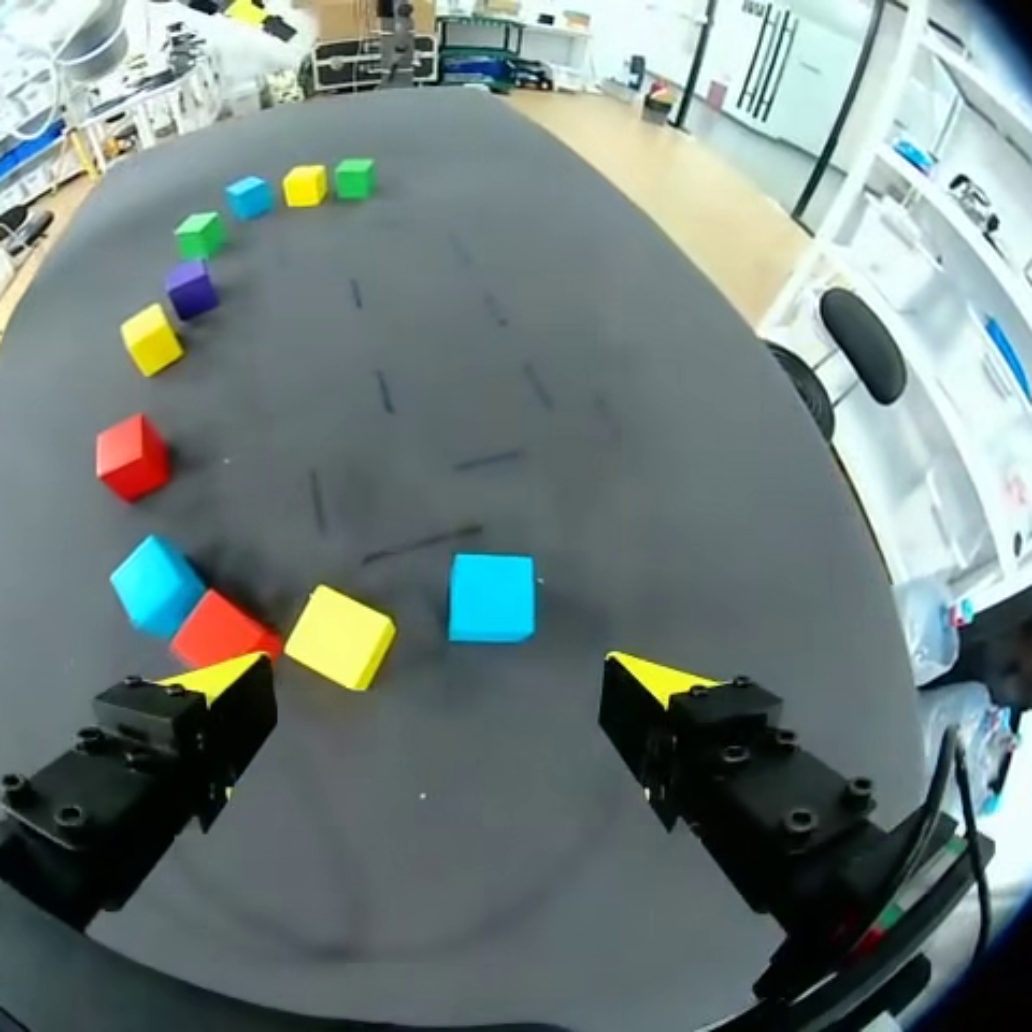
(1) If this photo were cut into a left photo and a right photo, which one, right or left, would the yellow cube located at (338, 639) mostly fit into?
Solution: Left.
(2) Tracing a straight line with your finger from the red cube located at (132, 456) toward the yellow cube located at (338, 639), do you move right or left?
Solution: Right.
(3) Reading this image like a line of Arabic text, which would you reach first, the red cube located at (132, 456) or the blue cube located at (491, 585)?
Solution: The blue cube.
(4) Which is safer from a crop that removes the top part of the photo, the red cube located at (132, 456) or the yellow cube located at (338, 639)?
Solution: The yellow cube.
